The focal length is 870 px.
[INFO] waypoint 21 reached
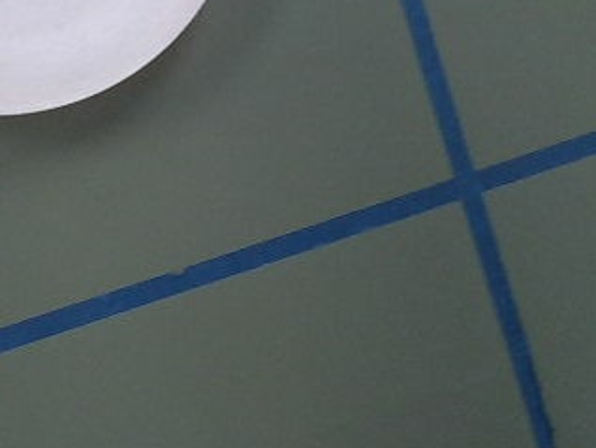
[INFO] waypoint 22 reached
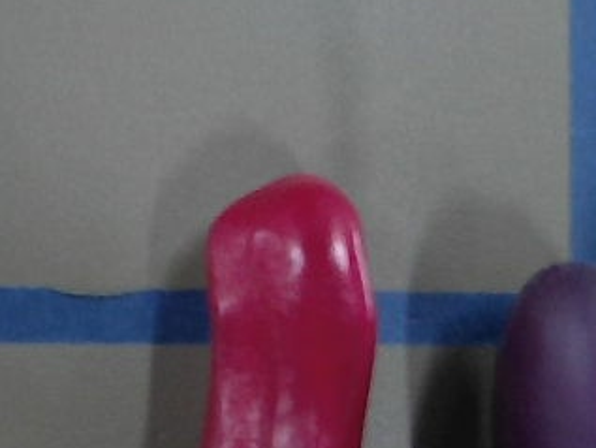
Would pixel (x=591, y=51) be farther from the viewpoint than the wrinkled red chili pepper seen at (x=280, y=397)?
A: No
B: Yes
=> B
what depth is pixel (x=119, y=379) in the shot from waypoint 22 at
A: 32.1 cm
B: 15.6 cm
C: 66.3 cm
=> B
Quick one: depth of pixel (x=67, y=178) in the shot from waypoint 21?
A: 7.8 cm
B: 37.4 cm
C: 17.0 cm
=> B
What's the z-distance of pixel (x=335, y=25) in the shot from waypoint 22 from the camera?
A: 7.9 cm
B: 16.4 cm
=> B
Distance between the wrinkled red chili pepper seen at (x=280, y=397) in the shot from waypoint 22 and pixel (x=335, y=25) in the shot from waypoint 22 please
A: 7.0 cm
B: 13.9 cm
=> A
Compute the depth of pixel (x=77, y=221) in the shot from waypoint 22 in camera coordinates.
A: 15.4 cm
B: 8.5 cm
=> A
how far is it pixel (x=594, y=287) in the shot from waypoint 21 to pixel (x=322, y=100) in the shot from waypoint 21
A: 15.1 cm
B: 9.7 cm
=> A
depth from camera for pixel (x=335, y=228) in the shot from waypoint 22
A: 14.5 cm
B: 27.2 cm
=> A
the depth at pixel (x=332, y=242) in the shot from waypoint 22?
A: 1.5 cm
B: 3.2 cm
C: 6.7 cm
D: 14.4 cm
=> D
